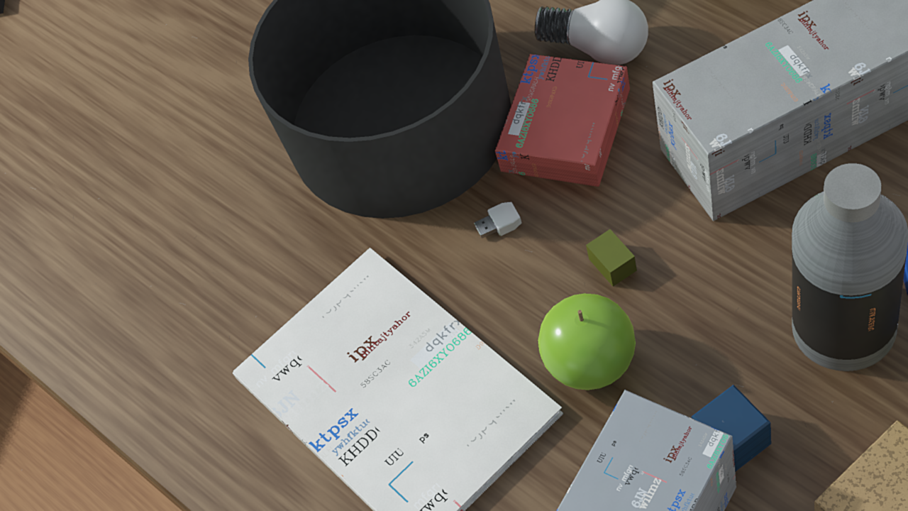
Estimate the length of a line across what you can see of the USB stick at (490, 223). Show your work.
Physical size ≈ 2.9 cm
Endpoints: (477, 231), (516, 211)
Size in pixels = √((516 − 477)² + (231 − 211)²) = 44 px
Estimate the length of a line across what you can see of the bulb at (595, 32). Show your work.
Physical size ≈ 8.2 cm
Endpoints: (535, 32), (648, 32)
Size in pixels = 648 − 535 = 113 px
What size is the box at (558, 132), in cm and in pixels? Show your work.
Physical size ≈ 9.0 cm
Endpoints: (544, 177), (581, 61)
Size in pixels = √((581 − 544)² + (177 − 61)²) = 122 px
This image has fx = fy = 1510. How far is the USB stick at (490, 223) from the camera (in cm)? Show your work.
Depth = focal length × physical size ÷ size in pixels = 1510 × 2.9 ÷ 44 = 99.5 cm
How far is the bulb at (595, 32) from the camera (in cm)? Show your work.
Depth = focal length × physical size ÷ size in pixels = 1510 × 8.2 ÷ 113 = 109.6 cm
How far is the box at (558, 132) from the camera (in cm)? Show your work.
Depth = focal length × physical size ÷ size in pixels = 1510 × 9.0 ÷ 122 = 111.4 cm
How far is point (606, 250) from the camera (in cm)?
98.5
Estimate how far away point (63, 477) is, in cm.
173.2
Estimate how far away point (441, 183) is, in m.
1.031
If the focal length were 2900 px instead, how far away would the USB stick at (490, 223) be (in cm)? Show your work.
Depth = focal length × physical size ÷ size in pixels = 2900 × 2.9 ÷ 44 = 191.1 cm
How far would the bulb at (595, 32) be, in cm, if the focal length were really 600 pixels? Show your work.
Depth = focal length × physical size ÷ size in pixels = 600 × 8.2 ÷ 113 = 43.5 cm
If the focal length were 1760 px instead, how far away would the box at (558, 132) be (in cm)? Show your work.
Depth = focal length × physical size ÷ size in pixels = 1760 × 9.0 ÷ 122 = 129.8 cm
